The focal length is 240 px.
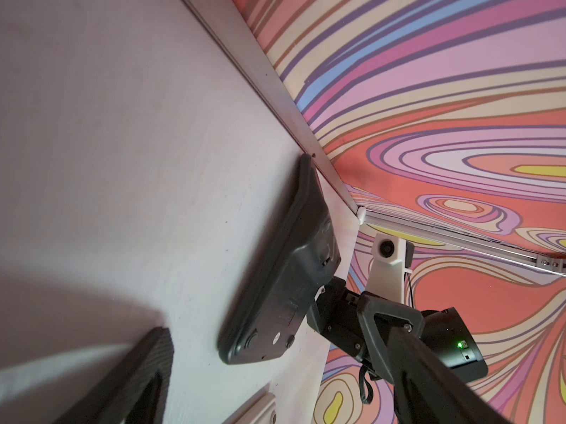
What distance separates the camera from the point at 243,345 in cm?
14.7

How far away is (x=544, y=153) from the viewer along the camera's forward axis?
17.8cm

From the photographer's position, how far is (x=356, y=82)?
0.513ft

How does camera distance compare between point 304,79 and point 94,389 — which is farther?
point 304,79

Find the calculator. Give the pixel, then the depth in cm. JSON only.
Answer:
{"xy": [282, 280], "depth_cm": 16.1}

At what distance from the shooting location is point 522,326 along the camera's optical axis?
533 millimetres

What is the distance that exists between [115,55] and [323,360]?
0.626 metres

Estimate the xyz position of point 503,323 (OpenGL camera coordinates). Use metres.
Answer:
(0.525, -0.248, -0.547)

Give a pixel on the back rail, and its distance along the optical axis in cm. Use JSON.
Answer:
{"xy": [282, 96], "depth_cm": 16.8}

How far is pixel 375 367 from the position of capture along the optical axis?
0.748ft

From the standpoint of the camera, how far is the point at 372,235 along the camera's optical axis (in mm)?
689

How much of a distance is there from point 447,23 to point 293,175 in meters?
0.119

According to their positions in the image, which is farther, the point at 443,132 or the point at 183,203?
the point at 443,132

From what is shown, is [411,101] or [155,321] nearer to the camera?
[155,321]

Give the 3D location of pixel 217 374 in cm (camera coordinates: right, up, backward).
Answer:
(-4.0, -9.5, -15.1)

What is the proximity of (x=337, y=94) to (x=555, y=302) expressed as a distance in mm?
728

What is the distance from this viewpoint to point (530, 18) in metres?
0.090

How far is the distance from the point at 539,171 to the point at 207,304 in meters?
0.298

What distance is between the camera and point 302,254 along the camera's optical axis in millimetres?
168
